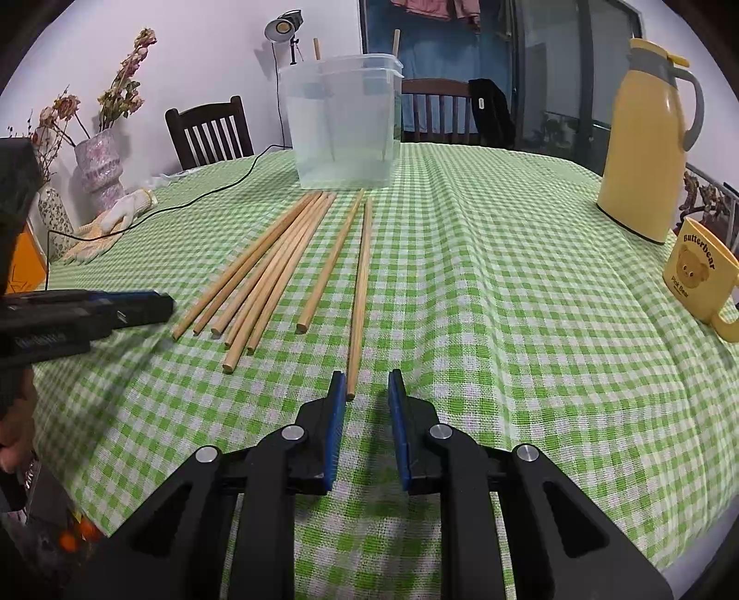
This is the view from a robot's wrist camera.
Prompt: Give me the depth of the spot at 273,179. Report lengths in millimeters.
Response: 426 mm

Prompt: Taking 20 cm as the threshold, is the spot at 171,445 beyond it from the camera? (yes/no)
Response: No

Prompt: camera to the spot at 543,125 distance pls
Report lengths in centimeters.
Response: 155.7 cm

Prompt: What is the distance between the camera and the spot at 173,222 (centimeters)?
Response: 33.1 cm

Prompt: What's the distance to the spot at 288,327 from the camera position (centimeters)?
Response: 16.4 cm

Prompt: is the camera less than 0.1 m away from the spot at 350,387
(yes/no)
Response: No

